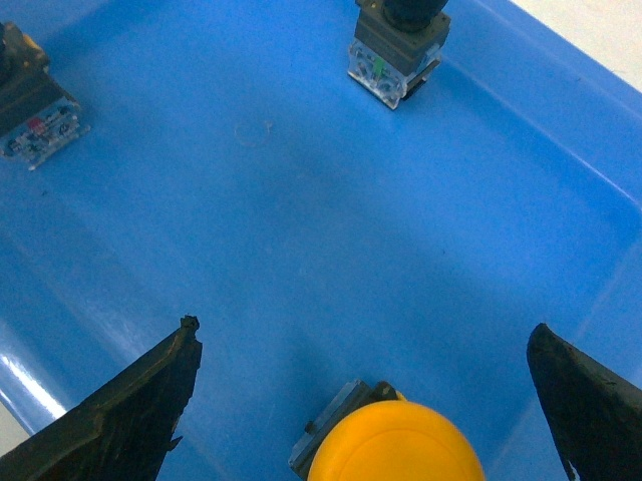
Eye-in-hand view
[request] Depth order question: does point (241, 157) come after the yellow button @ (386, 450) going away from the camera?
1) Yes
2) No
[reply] 1) Yes
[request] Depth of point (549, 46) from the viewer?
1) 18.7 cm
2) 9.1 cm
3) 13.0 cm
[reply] 1) 18.7 cm
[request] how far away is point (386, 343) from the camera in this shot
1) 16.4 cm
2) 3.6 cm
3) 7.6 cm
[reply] 1) 16.4 cm
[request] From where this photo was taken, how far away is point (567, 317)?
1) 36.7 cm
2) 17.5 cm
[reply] 2) 17.5 cm
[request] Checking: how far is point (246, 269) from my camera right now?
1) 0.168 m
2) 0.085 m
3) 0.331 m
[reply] 1) 0.168 m
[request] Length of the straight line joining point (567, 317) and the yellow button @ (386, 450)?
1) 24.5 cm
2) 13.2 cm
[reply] 2) 13.2 cm
